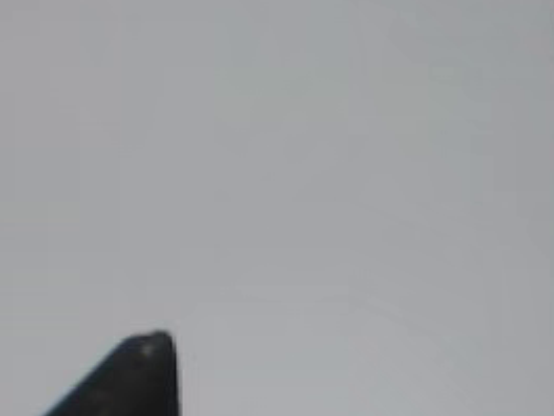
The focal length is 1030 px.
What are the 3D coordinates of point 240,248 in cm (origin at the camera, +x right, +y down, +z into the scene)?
(-1.5, 1.7, 42.4)

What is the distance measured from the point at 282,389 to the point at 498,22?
21.6 centimetres

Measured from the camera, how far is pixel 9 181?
0.46m

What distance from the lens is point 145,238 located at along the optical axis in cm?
43.3

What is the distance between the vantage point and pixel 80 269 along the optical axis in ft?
1.40

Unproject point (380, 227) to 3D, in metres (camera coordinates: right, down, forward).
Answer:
(0.043, 0.008, 0.423)

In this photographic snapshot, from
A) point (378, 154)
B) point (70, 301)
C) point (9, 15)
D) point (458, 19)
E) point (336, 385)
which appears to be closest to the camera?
point (336, 385)

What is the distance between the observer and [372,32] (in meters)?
0.49

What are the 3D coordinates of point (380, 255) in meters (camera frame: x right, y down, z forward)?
(0.042, 0.019, 0.415)

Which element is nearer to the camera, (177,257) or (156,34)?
(177,257)

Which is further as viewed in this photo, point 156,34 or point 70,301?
point 156,34

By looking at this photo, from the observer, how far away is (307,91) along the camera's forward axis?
1.555 feet

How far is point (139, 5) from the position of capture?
0.52 m

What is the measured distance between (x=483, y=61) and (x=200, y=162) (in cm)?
14.0

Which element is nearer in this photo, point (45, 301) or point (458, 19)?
point (45, 301)

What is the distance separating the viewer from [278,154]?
453 mm

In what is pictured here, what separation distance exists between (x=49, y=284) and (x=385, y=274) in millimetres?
134

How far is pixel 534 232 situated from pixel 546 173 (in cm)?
3.2

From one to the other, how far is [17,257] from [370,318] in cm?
14.8

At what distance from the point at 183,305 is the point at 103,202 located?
0.215 feet

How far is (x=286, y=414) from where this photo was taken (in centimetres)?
37.8

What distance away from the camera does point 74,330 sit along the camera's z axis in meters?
0.41

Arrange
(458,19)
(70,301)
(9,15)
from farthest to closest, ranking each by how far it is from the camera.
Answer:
(9,15) > (458,19) > (70,301)
